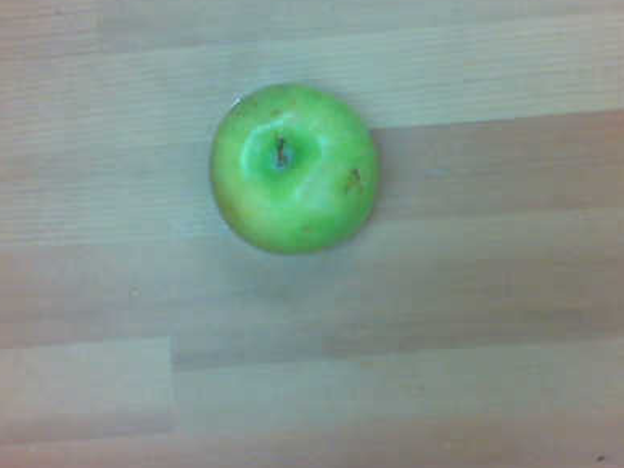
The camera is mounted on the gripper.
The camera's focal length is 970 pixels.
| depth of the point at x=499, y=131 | 40.6 centimetres |
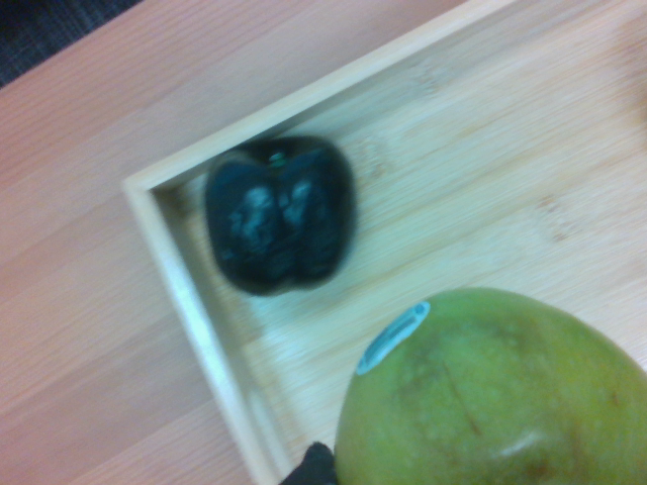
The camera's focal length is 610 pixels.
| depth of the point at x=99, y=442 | 25.5 centimetres |
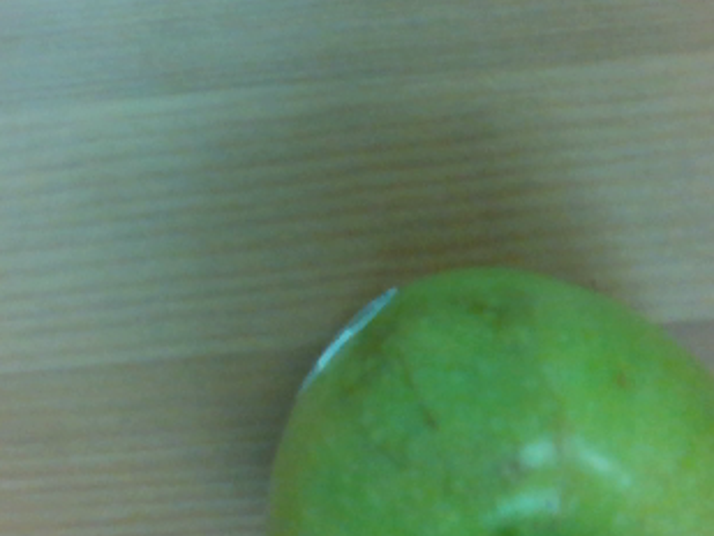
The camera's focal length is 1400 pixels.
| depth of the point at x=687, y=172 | 19.3 centimetres |
